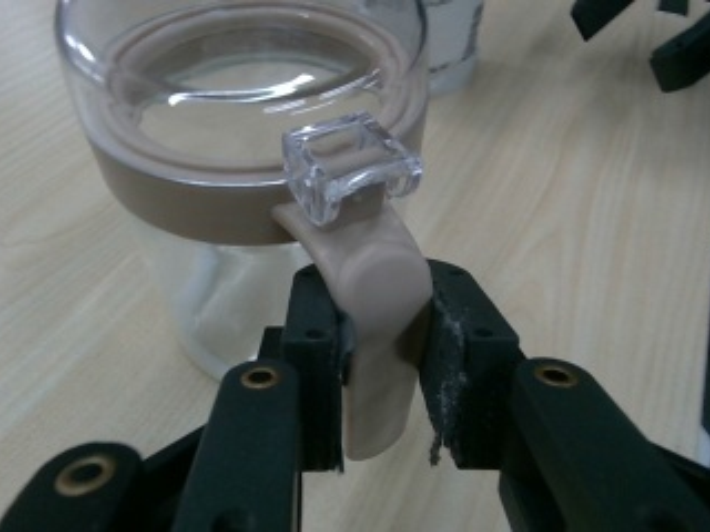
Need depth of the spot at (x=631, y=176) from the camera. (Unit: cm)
I'd estimate 24 cm.
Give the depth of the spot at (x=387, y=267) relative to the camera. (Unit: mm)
The depth is 83 mm.
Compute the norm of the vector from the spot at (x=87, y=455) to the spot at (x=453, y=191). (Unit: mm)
Somewhere around 194 mm.
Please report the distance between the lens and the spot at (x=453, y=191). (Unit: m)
The camera is 0.23 m from the spot at (x=453, y=191).
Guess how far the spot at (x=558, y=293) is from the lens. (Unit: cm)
Estimated at 19 cm.
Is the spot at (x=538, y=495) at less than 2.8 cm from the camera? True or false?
False
